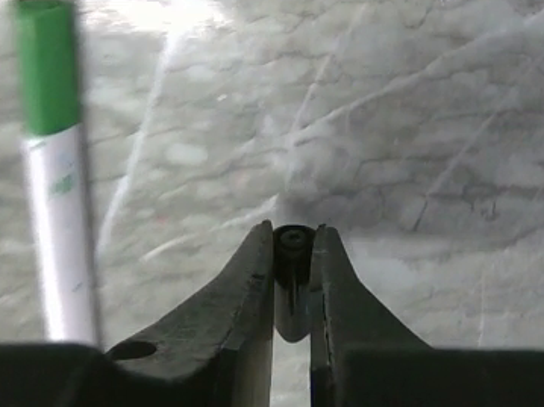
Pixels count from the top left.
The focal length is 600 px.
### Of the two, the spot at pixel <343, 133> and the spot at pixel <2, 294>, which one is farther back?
the spot at pixel <2, 294>

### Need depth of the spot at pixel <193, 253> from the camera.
17.4 centimeters

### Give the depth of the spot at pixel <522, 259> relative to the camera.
16.3 centimeters

